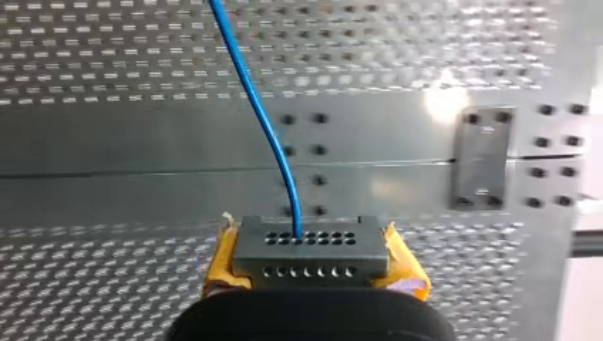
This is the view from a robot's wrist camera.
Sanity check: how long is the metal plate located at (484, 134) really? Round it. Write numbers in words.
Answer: ten centimetres
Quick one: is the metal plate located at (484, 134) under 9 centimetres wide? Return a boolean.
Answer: true
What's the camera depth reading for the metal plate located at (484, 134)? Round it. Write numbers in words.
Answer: forty centimetres
